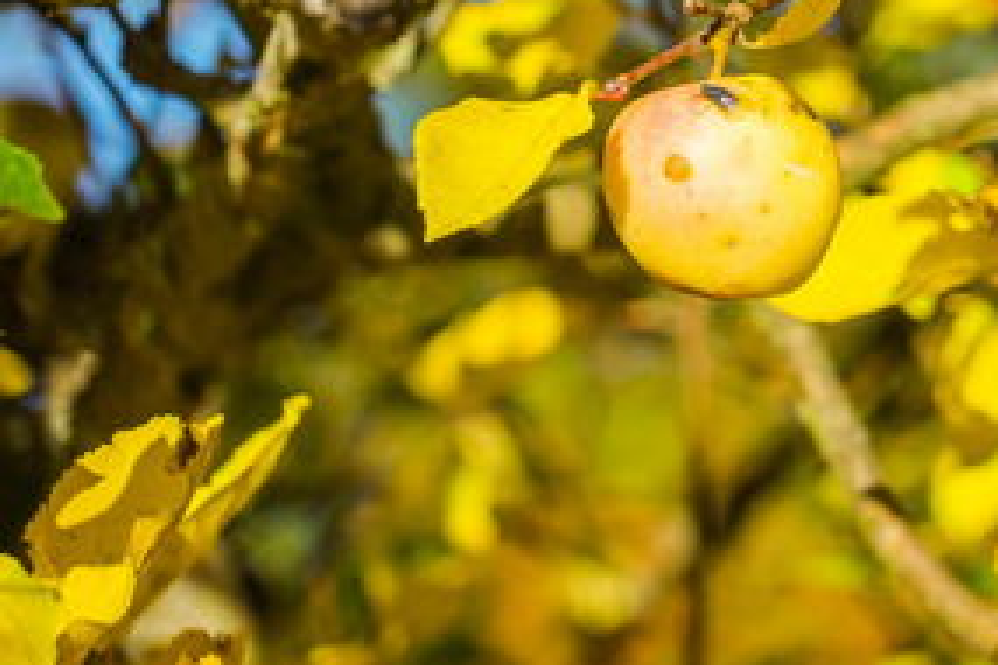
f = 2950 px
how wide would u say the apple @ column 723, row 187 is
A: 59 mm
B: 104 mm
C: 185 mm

A

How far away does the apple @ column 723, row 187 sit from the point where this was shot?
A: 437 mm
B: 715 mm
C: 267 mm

B

